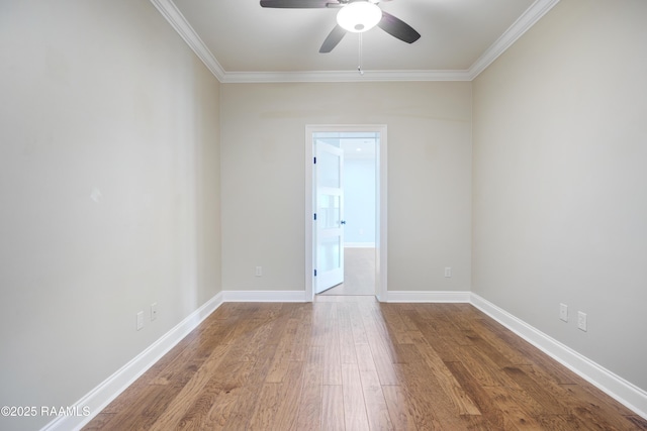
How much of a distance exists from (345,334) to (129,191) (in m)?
2.01

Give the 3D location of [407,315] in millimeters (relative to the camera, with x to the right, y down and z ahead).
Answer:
(883, 1047, 3010)

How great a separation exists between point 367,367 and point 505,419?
2.68ft

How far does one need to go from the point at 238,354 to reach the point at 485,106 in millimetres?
3416

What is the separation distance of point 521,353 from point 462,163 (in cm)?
209

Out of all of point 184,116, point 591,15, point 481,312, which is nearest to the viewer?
point 591,15

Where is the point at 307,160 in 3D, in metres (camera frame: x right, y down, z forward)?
(-0.19, -0.65, 3.45)

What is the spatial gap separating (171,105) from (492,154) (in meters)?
3.08

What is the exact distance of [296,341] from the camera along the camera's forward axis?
242 cm

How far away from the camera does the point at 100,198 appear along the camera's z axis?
5.31ft

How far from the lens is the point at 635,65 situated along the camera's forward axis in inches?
62.6

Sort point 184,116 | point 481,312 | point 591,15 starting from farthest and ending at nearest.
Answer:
point 481,312 → point 184,116 → point 591,15

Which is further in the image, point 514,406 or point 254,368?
point 254,368

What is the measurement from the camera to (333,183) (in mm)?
4207

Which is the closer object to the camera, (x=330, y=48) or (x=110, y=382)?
(x=110, y=382)

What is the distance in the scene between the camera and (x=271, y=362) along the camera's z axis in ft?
6.82

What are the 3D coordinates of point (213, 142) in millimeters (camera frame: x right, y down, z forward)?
(-1238, -822, 3248)

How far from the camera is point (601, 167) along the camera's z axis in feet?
5.85

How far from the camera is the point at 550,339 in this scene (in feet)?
7.16

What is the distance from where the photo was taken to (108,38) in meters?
1.69

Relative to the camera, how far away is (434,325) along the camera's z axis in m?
2.75

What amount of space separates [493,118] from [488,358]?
7.48ft

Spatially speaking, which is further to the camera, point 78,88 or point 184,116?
point 184,116
